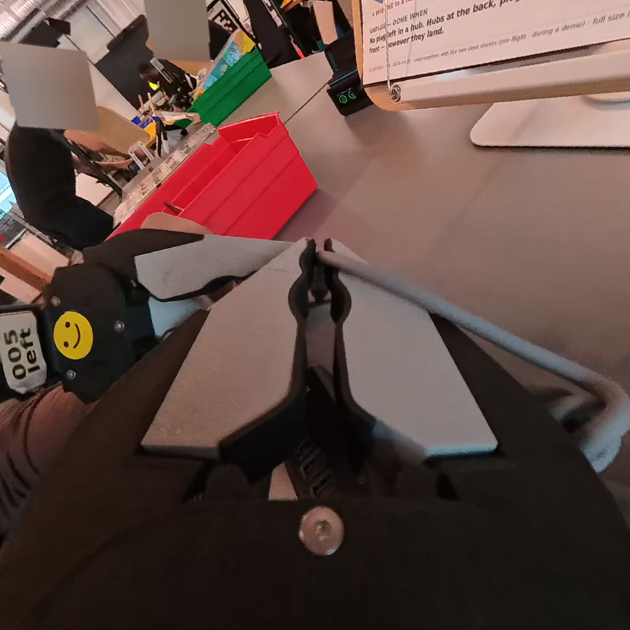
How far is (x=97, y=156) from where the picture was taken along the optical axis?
185.6cm

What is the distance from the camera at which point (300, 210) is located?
17.93 inches

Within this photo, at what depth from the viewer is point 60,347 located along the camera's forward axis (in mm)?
203

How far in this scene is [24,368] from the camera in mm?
186

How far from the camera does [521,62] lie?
19.3 cm

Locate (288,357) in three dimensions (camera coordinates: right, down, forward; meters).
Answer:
(-0.006, 0.009, 0.083)

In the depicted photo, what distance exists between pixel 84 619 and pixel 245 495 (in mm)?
22

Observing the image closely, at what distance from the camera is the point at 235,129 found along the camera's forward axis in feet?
1.654

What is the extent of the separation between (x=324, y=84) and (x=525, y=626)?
870 mm

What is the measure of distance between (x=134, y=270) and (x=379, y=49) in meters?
0.253

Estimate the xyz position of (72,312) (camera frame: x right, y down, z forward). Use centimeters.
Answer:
(-12.8, -0.3, 19.7)

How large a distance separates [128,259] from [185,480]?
0.156 meters

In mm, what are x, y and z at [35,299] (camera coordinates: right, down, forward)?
(-3774, -249, 5036)

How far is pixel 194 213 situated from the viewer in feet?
1.257

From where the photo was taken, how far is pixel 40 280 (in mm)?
4525

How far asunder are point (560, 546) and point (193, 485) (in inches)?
2.15

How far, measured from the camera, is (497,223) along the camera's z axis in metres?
0.257
